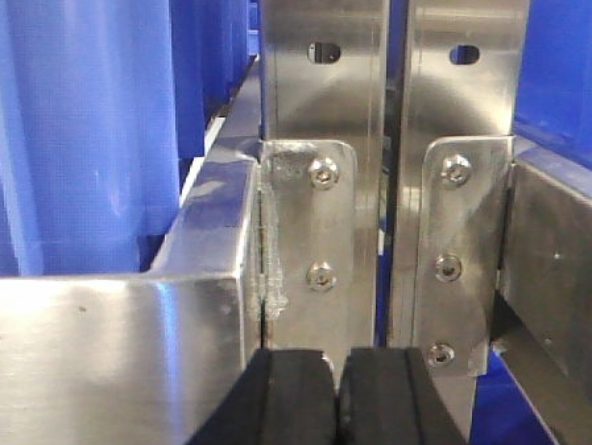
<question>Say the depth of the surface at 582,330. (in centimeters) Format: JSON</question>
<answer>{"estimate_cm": 23.5}</answer>
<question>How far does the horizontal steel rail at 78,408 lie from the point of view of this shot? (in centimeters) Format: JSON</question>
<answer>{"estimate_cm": 16.3}</answer>
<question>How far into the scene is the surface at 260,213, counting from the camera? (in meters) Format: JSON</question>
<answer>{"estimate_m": 0.275}</answer>
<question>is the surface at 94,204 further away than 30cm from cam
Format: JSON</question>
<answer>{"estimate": false}</answer>
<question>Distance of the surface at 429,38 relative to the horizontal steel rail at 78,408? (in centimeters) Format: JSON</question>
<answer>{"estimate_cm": 18.7}</answer>
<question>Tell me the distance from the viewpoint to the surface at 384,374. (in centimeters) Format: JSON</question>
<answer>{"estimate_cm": 9.8}</answer>
